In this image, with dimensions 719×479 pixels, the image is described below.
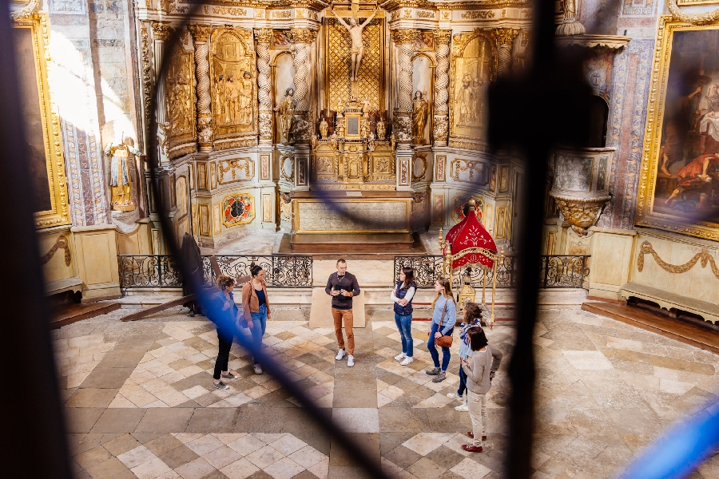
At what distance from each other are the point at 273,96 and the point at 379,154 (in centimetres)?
319

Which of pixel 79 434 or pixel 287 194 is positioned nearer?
pixel 79 434

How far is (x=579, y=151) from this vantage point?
931mm

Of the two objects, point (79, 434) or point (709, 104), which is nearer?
point (79, 434)

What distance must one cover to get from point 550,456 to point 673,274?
583cm

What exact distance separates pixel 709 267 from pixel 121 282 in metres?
10.4

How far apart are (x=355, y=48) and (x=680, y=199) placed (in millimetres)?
8832

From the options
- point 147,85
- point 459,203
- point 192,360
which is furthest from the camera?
point 147,85

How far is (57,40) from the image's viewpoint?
35.7 ft

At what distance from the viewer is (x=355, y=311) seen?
11.6 m

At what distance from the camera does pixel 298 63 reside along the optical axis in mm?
16688

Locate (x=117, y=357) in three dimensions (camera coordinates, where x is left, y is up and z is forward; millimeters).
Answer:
(3644, -1771, 9844)

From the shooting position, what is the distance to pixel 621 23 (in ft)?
37.6

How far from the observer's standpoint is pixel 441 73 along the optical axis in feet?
56.0

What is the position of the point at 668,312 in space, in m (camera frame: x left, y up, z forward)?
(-5.51, -1.30, 11.68)

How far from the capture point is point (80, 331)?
428 inches

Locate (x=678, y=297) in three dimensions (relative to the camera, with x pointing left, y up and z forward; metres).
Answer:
(-5.60, -1.02, 11.49)

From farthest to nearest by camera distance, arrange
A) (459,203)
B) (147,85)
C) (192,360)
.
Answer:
(147,85)
(192,360)
(459,203)

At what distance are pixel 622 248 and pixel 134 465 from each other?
363 inches

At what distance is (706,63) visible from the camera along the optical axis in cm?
1070

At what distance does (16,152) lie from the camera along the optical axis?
82cm

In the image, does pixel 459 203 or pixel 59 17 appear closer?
pixel 459 203

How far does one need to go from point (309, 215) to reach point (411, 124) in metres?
3.61
